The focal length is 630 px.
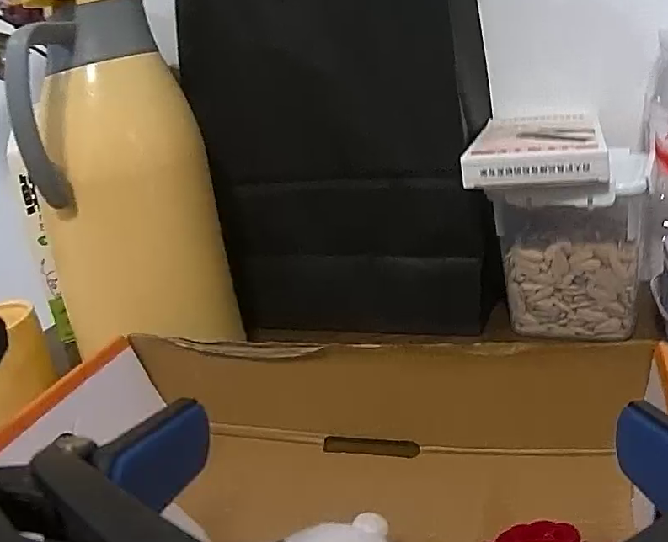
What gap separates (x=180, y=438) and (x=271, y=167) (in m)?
0.41

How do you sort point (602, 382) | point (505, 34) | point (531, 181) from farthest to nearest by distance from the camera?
1. point (505, 34)
2. point (531, 181)
3. point (602, 382)

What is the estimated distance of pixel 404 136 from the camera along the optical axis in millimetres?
450

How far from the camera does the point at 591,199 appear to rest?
0.38 metres

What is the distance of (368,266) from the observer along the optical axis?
0.50 meters

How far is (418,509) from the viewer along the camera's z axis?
303mm

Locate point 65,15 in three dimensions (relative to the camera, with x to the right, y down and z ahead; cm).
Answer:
(-19.6, -17.8, 39.1)

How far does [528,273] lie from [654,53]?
226 millimetres

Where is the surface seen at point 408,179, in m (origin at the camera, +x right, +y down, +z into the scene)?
(0.055, -0.068, 0.461)

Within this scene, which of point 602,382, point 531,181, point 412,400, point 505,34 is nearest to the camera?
point 602,382

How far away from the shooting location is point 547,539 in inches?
8.54

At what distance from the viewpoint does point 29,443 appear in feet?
1.00

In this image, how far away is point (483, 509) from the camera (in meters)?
0.29

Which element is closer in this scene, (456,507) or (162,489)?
(162,489)

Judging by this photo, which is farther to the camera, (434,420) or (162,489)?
(434,420)

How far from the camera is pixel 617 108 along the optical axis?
19.08 inches

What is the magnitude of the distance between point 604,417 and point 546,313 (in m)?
0.15

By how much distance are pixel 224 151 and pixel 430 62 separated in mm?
200

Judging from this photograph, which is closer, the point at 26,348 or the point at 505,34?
the point at 26,348

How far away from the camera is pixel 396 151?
0.46 metres

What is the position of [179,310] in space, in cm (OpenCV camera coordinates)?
(-11.3, 2.8, 44.7)

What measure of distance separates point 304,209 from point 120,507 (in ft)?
1.45

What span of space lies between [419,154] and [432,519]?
262 mm
